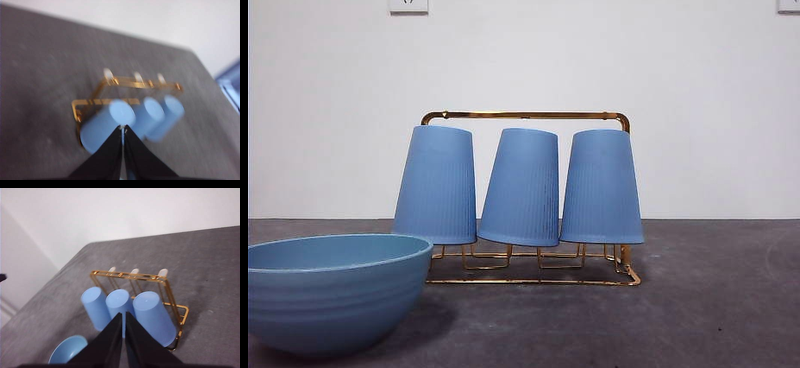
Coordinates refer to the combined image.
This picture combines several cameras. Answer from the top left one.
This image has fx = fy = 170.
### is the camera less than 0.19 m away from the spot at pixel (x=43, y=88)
no

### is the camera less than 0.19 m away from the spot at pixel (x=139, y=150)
yes

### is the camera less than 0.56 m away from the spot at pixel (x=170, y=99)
yes

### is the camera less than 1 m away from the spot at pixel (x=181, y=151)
yes

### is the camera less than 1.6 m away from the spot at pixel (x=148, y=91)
yes

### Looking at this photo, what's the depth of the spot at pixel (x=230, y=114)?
0.849 m

